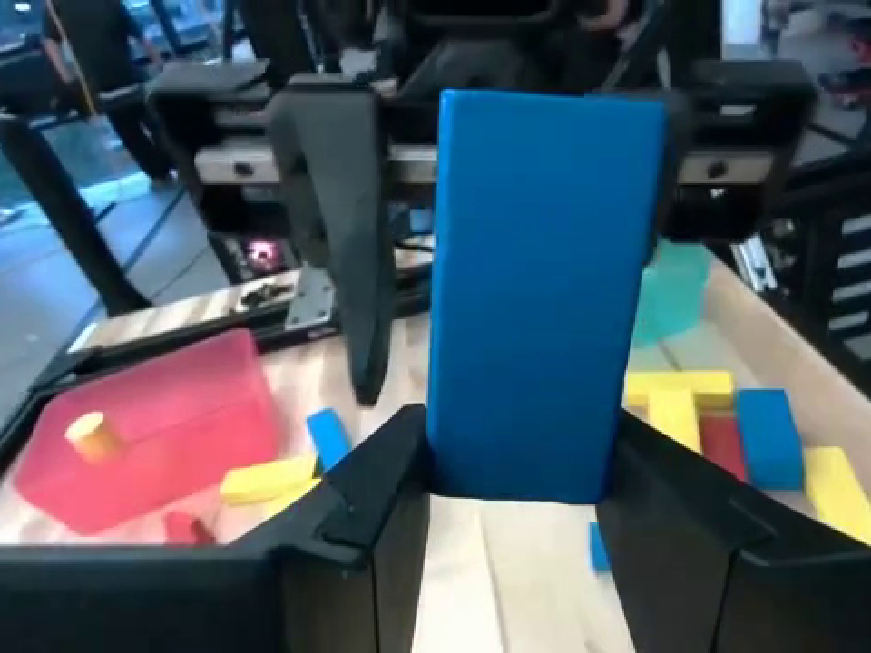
<question>Suppose the image were accidentally flipped left-to-right. On which side of centre would the red block located at [717, 425] then be, left or right?</question>
<answer>Left.</answer>
<question>For a time-of-flight sensor at the lens, would the red block located at [717, 425] or the blue block located at [548, 156] return its echo later? Answer the blue block located at [548, 156] or the red block located at [717, 425].</question>
<answer>The red block.</answer>
<question>If a cord tied at the lens exactly reached the blue block located at [548, 156], would it be too short for the yellow block located at [254, 483]?</question>
<answer>Yes.</answer>
<question>Which way in the image would the yellow block located at [254, 483] need to slide to cover the blue block located at [548, 156], left or right?</question>
<answer>Right.</answer>
<question>If the image were mistakenly rotated 180 degrees, which side of centre would the red block located at [717, 425] land on, left or right?</question>
<answer>Left.</answer>
<question>With y growing downward, would a filter keeping objects whose y is smaller than the y of the blue block located at [548, 156] keep the red block located at [717, 425]?</question>
<answer>No.</answer>
